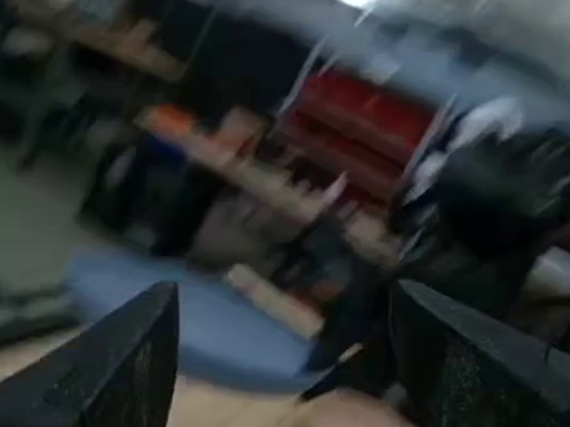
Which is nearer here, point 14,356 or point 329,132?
point 14,356

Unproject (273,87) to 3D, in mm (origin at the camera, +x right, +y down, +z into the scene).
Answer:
(-96, -934, 3995)

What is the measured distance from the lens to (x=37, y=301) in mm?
2245

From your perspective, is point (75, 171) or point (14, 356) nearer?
point (14, 356)

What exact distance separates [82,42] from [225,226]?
1667mm

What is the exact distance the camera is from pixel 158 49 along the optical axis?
4.243m

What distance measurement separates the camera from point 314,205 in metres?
3.216

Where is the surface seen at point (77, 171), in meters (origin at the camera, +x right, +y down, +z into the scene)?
(-1.679, -0.335, 4.215)

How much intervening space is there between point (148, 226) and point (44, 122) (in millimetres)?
1314

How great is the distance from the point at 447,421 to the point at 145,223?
3.528 metres

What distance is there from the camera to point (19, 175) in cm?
349.7

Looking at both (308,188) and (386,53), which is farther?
(386,53)

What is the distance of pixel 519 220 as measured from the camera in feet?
1.263

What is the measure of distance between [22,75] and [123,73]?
732 millimetres

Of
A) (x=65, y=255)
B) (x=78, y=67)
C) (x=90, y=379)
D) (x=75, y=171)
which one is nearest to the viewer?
(x=90, y=379)

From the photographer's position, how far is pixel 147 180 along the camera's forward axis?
342.8 cm

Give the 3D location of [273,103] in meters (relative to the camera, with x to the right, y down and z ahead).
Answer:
(-0.096, -0.810, 3.990)

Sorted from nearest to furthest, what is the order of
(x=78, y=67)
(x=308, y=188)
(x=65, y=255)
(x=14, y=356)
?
(x=14, y=356)
(x=65, y=255)
(x=308, y=188)
(x=78, y=67)

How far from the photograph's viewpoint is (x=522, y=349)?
7.6 centimetres

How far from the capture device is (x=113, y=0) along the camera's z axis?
14.584ft

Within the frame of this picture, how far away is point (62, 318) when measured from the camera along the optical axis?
1.811 ft

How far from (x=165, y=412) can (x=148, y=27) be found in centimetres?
460.4

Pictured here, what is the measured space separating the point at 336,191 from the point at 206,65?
155.4 centimetres
